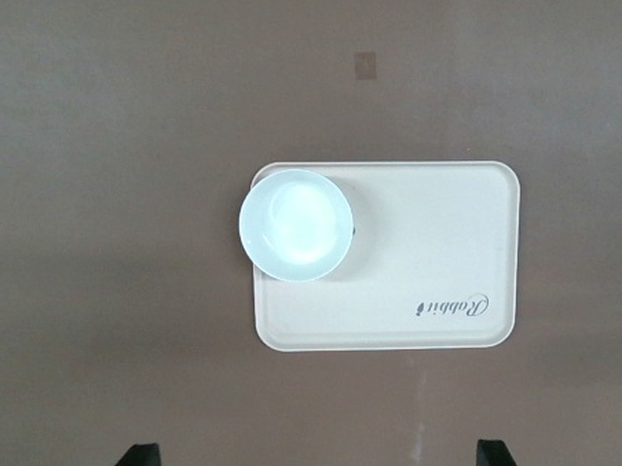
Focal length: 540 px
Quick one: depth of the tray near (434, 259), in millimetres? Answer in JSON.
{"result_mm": 615}
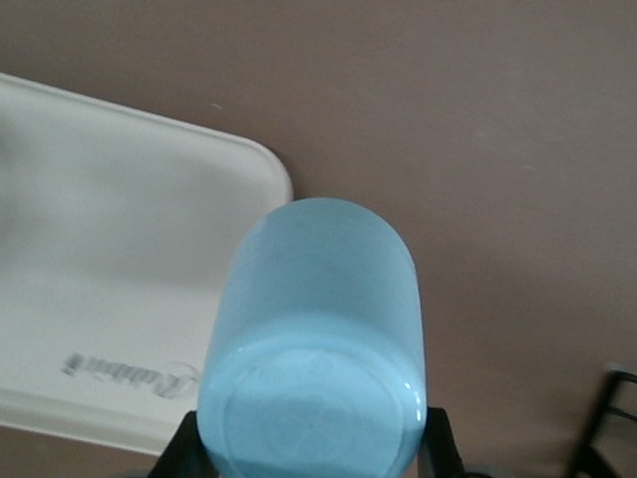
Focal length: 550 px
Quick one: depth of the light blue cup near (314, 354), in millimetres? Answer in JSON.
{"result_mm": 131}
